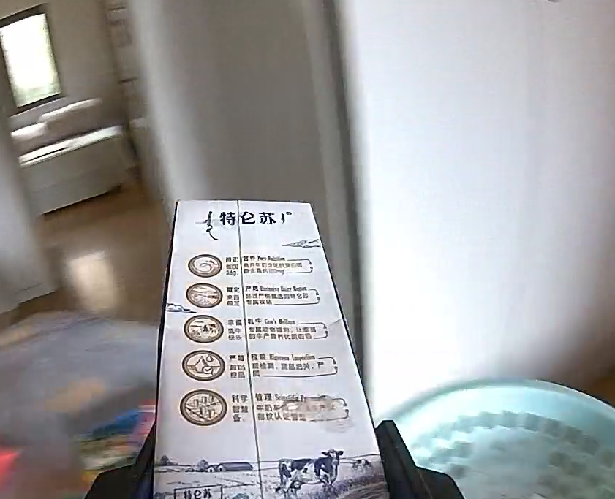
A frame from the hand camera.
**How far is pixel x=575, y=310 from me, looking through this camera? A rough figure will do.**
roughly 0.93 metres

**Work out how far pixel x=319, y=321 is from the camera's viewpoint. A rough figure will do.**
roughly 0.13 metres

**Which is at a greater distance from the camera, pixel x=352, y=412 or pixel x=349, y=20?**
pixel x=349, y=20

**which one closer to camera, pixel x=29, y=85 or pixel x=303, y=12?**
pixel x=303, y=12

**Pixel x=352, y=412 and pixel x=349, y=20: distance? A rough figure will do.**
roughly 0.47 metres

